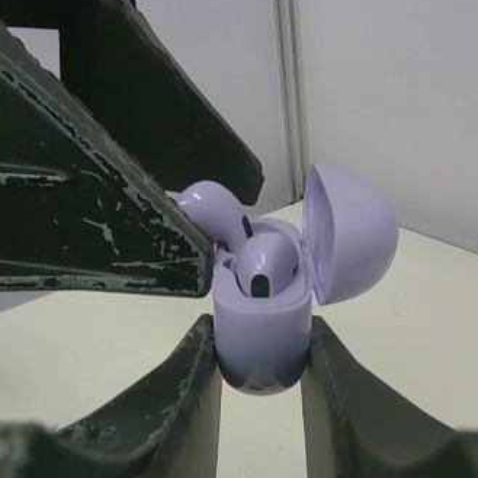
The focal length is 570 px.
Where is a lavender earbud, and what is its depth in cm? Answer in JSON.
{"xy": [214, 209], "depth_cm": 12.3}
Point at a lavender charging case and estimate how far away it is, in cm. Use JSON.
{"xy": [346, 246], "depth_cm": 10.4}
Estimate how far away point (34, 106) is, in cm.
10.9
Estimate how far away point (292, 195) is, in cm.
104.0
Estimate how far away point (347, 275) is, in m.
0.106
